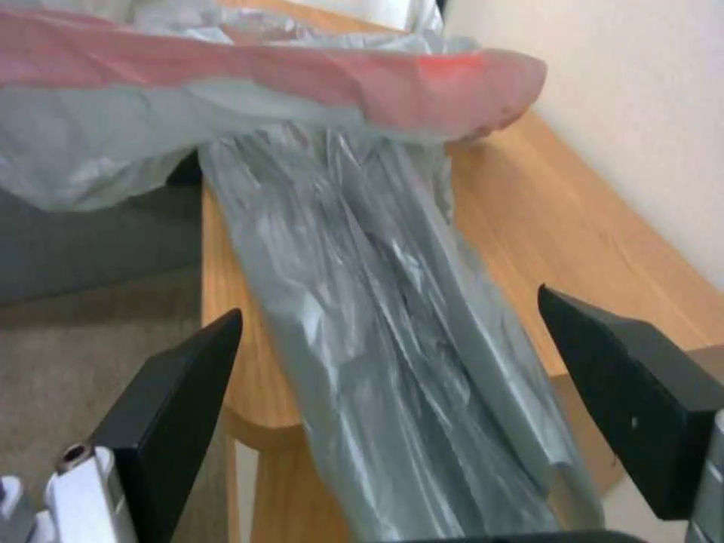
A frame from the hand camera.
Tell me the distance from the viewpoint to the spot at pixel (x=549, y=170). Report lengths in meters. Digits only.
0.309
Could you estimate how far the spot at pixel (x=218, y=393) is from the camera? Report lengths in meters. Digits only.
0.106
Which one is closer to the lens, the spot at pixel (x=235, y=293) or the spot at pixel (x=625, y=227), in this image?
spot at pixel (x=235, y=293)
which is nearer, the spot at pixel (x=101, y=244) or the spot at pixel (x=85, y=519)
spot at pixel (x=85, y=519)
For the log: distance between the spot at pixel (x=549, y=170) and the spot at pixel (x=625, y=227)? Report lengths in meters. Digits only.
0.066
Compute the depth of the spot at pixel (x=36, y=354) in camera coordinates. Report lengths in meters. Digits only.
0.559
